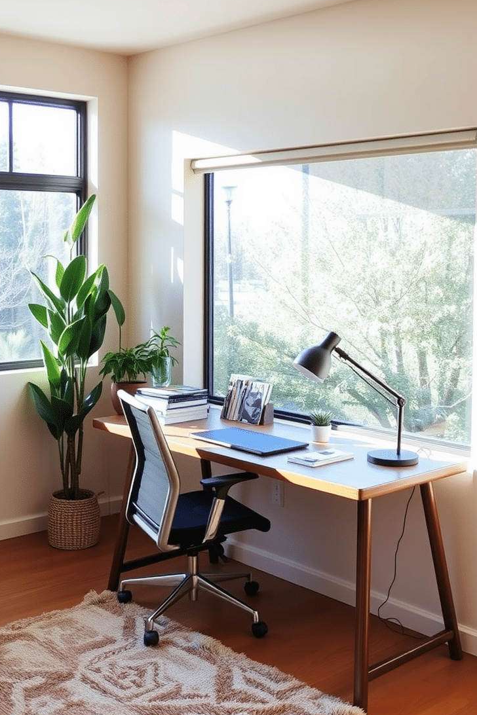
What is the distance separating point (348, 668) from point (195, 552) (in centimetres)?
73

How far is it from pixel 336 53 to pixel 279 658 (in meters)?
2.46

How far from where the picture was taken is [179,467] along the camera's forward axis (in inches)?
183

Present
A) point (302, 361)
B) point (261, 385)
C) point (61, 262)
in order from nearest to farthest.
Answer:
point (302, 361)
point (261, 385)
point (61, 262)

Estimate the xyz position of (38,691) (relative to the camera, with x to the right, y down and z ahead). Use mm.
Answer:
(-677, 1133, 2996)

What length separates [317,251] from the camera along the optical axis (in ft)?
13.3

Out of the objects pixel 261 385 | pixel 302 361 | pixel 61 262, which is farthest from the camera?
pixel 61 262

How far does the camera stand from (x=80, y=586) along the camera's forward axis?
396cm

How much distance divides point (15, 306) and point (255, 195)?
1418 millimetres

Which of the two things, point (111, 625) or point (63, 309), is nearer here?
point (111, 625)

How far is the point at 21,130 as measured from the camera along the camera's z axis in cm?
457

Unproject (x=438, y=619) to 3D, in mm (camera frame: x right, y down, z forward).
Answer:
(783, 1024, 3500)

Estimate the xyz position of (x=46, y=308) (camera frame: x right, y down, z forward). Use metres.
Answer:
(-0.98, -0.25, 4.45)

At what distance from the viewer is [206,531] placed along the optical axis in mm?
3342

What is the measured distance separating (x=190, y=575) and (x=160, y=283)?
1703 millimetres

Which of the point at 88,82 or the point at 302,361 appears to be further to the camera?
the point at 88,82

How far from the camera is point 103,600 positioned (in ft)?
12.4

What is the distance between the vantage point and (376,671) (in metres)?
3.05

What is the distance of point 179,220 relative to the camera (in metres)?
4.56

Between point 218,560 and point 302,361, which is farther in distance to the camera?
point 218,560

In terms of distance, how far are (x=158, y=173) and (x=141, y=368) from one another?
1126 millimetres

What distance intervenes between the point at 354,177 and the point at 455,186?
1.72 feet

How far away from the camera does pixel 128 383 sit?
432 cm
